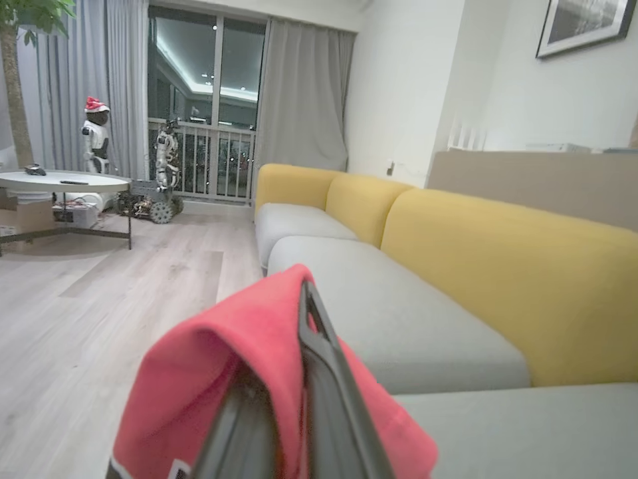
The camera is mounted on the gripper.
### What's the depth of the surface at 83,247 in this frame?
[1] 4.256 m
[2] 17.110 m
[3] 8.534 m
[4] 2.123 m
4

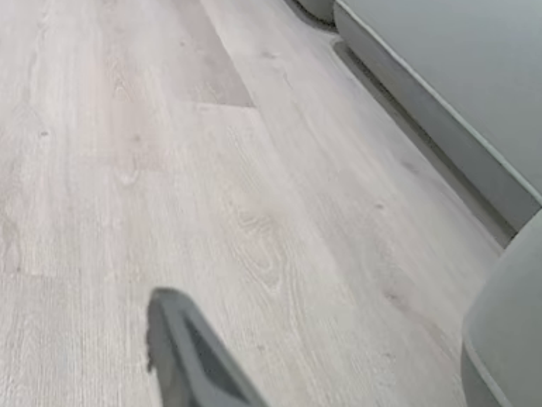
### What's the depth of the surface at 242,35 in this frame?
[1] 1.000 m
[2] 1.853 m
2

